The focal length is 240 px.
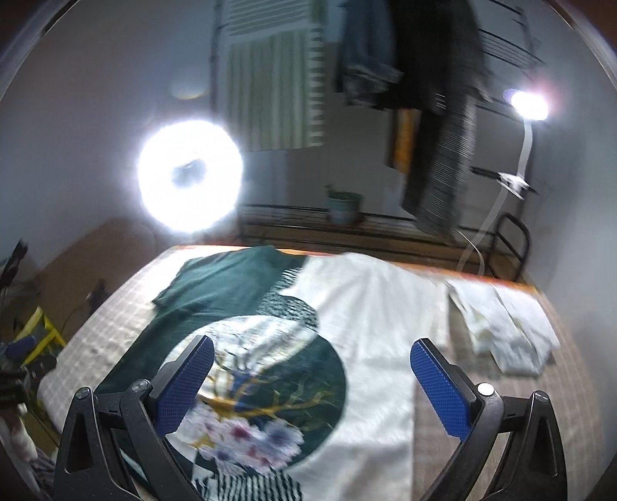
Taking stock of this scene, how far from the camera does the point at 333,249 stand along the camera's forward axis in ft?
4.00

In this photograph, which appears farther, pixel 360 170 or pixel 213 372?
pixel 360 170

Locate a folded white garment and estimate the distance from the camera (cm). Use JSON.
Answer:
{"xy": [505, 332], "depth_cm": 28.8}

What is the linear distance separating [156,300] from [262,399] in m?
0.32

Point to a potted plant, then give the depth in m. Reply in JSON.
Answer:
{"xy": [343, 204], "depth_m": 0.886}

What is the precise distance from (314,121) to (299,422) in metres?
0.90

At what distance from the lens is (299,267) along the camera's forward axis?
52.7cm

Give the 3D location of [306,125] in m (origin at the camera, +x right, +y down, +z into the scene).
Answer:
(-0.015, -0.537, 0.771)

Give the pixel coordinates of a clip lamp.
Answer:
(528, 104)

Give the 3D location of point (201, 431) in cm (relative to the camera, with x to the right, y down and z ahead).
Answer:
(-13.5, 20.1, 22.0)

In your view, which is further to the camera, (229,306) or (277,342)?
(229,306)

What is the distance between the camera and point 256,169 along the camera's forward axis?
1.43m

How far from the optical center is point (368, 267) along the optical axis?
0.52 m

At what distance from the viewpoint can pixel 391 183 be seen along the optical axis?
1283 mm

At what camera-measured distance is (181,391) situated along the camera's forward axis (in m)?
0.07

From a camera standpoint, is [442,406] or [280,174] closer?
[442,406]

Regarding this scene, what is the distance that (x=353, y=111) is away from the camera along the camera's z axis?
3.502 feet

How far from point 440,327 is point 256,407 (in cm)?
31.3

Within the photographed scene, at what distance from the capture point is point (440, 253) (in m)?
1.16

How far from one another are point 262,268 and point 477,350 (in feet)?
1.53
